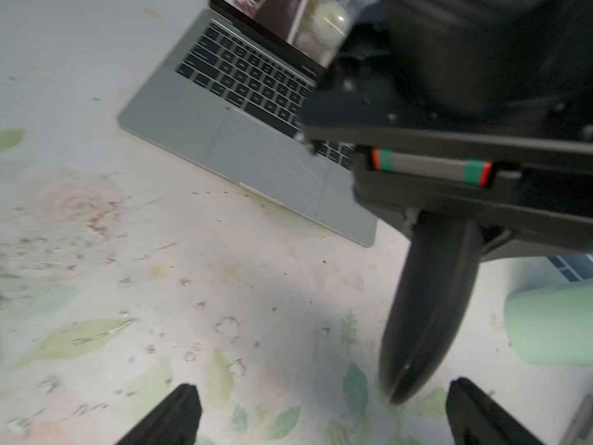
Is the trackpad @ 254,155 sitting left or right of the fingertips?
Left
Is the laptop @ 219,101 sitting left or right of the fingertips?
Left
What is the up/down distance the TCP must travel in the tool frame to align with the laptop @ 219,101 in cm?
Up 7.6 cm
